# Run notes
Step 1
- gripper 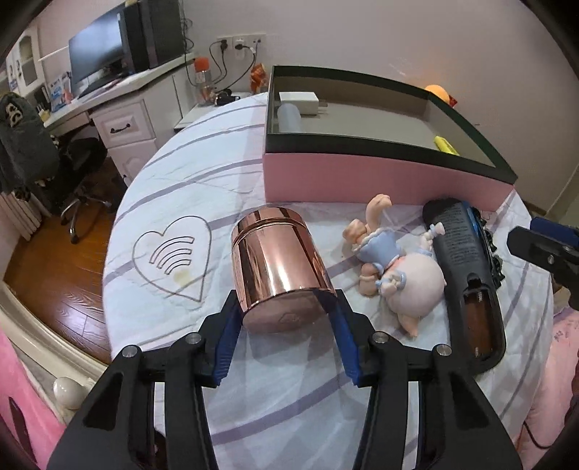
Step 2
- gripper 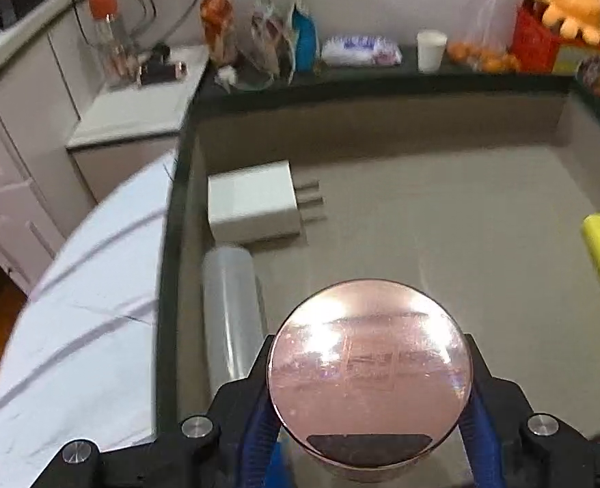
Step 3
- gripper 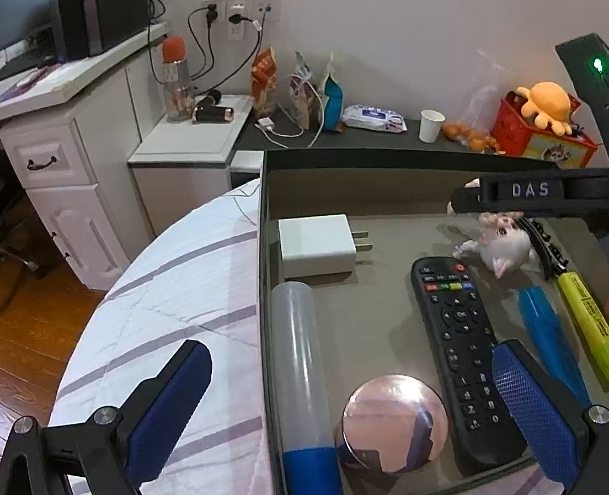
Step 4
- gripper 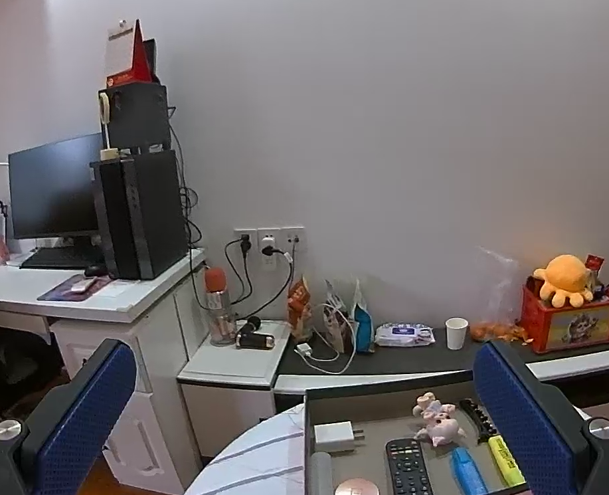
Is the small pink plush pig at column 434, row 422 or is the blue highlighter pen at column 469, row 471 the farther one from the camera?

The small pink plush pig

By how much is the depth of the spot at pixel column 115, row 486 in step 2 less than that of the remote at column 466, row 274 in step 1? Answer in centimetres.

4.9 centimeters

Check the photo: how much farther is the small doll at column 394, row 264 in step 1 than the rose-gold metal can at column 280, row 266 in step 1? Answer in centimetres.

2.3 centimeters

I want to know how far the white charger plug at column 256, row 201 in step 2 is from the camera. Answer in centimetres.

23.1 centimeters

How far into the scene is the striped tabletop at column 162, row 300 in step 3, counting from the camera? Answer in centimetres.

22.1 centimeters

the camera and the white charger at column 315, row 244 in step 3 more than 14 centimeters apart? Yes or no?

Yes

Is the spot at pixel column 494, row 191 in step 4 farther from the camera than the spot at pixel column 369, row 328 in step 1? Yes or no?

Yes

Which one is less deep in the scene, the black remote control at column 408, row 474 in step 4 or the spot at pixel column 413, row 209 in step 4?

The black remote control at column 408, row 474 in step 4

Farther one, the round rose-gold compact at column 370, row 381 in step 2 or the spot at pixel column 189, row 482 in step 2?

The round rose-gold compact at column 370, row 381 in step 2

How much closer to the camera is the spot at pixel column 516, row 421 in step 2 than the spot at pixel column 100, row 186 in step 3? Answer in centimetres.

65.4 centimeters

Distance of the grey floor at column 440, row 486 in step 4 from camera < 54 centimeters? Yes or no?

Yes

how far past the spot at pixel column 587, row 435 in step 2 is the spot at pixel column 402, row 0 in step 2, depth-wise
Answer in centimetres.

77.9 centimeters

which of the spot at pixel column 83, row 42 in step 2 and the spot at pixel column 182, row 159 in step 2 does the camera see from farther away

The spot at pixel column 83, row 42 in step 2

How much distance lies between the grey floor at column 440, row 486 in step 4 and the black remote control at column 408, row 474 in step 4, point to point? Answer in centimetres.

4.3 centimeters

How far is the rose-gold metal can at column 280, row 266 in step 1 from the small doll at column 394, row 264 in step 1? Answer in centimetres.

7.0 centimeters

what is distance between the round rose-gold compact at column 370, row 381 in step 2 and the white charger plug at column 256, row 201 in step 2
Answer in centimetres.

15.3 centimeters

